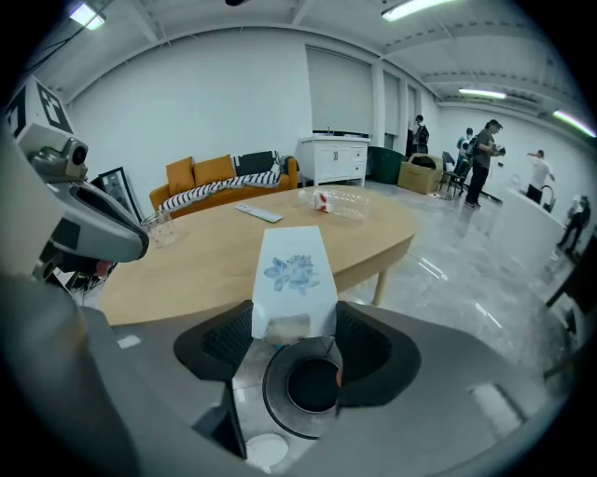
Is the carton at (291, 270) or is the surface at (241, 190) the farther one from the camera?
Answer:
the surface at (241, 190)
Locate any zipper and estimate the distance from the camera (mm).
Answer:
I don't see any zipper in this image.
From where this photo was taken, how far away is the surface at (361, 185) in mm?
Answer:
2239 millimetres
